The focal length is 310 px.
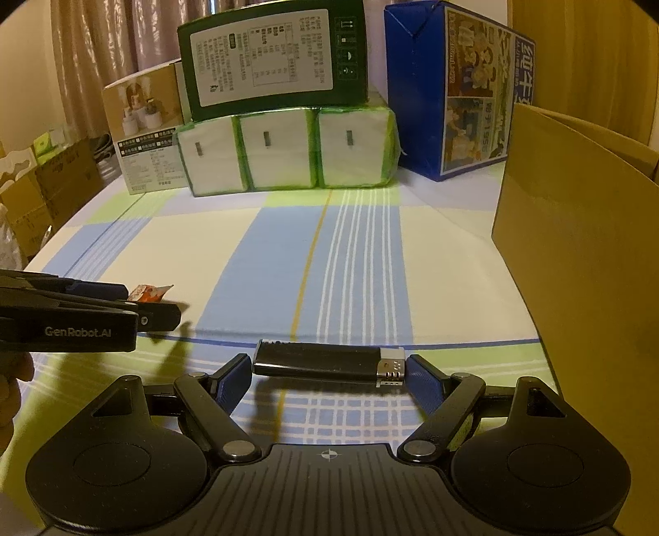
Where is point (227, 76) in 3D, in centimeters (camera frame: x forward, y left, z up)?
(26.3, 10.9, 22.3)

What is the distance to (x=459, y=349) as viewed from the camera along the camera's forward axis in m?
0.177

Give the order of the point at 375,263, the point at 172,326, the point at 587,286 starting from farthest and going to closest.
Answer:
the point at 375,263 → the point at 172,326 → the point at 587,286

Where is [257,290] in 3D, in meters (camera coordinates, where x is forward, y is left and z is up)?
(0.228, 0.054, -0.004)

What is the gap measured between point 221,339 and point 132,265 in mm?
153

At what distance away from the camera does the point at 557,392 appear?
0.473 ft

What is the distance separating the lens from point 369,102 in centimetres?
29.8

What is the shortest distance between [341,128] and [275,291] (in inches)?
7.50

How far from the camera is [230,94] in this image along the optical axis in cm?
27.7

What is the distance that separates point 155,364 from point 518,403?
0.203 meters

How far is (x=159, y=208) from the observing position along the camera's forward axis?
0.348m

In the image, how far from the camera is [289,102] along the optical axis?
0.284m

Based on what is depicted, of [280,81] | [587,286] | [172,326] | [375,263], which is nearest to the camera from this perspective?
[587,286]

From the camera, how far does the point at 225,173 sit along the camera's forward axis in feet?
1.108

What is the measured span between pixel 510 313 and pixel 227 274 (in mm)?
220

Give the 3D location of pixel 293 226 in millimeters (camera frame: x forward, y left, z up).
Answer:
(288, 34, 55)

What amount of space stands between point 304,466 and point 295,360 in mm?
94

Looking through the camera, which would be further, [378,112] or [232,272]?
[378,112]

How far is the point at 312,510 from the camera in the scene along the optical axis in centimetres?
4.1

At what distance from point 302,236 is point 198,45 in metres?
0.246

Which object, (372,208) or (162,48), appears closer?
(372,208)

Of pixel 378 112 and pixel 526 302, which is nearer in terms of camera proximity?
pixel 526 302

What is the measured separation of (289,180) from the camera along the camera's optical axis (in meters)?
0.342
